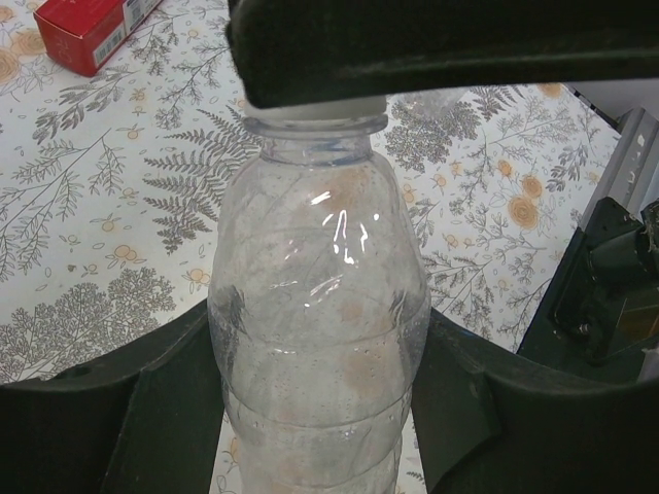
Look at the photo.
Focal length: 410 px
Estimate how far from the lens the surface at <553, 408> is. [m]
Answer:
About 0.050 metres from the camera.
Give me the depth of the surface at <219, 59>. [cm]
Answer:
Estimated at 40.4 centimetres.
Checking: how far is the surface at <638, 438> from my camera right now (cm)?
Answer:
4.1 centimetres.
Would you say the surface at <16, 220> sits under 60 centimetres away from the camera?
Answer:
yes
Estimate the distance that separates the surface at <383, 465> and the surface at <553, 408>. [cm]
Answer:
The distance is about 7.6 centimetres.
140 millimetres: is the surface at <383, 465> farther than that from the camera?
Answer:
no
